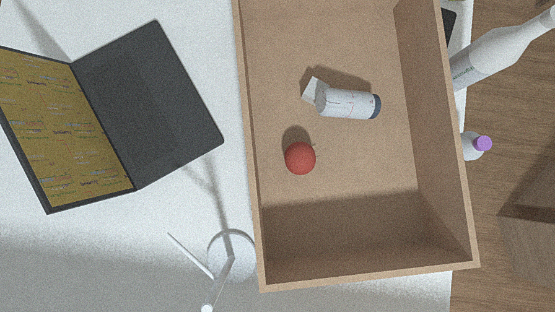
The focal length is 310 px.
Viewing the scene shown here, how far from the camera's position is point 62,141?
23.27 inches

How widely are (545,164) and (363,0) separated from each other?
1.635 metres

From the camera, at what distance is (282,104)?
2.414 feet

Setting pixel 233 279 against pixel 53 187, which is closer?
pixel 53 187

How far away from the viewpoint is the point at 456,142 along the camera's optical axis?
1.863 ft

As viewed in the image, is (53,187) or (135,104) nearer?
(53,187)

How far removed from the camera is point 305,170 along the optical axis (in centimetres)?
66.2

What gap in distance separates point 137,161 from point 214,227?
0.235 meters

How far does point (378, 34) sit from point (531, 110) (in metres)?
1.482

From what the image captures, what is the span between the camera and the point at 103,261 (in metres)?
0.698

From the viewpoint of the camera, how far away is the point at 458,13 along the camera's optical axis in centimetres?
76.9

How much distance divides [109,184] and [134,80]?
25.3 cm

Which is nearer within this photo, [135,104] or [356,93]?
[356,93]

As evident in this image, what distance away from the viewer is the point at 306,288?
2.310 feet

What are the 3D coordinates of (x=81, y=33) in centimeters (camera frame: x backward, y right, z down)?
(-74.2, -47.6, -29.7)

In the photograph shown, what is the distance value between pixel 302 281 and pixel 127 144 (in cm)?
49.5

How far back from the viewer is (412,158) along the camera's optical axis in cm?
73.2

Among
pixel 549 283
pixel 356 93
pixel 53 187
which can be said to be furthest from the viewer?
pixel 549 283

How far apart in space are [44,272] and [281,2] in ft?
2.663

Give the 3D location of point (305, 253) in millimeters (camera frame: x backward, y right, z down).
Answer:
(-708, 64, 226)

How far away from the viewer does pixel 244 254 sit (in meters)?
0.694

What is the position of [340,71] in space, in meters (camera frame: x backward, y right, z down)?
(-0.746, 0.154, -0.207)

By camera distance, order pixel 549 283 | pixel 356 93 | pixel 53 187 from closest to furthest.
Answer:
1. pixel 53 187
2. pixel 356 93
3. pixel 549 283
